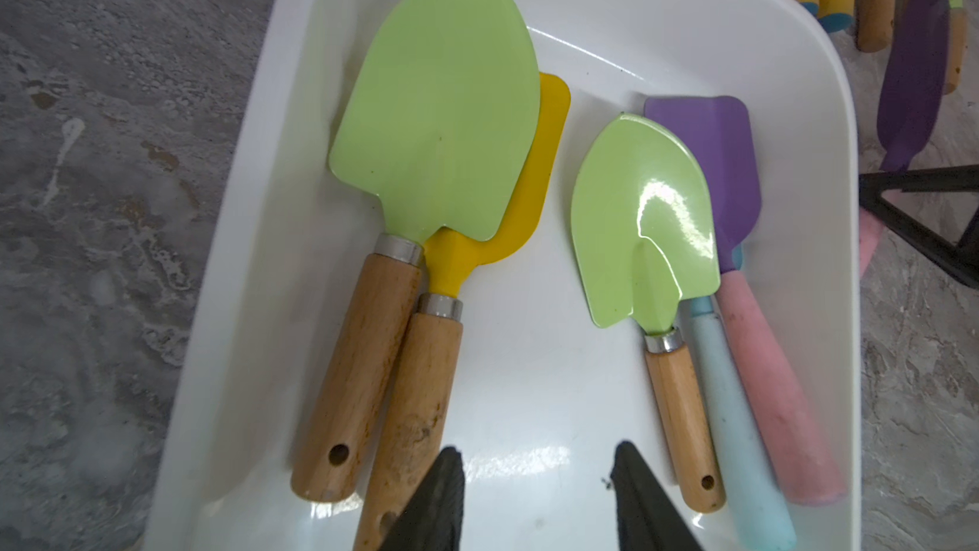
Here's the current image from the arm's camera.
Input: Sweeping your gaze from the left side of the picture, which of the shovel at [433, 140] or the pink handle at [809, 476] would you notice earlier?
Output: The shovel
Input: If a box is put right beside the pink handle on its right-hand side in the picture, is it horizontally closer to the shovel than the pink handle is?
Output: No
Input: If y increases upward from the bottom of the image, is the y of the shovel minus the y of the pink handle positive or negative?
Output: Positive
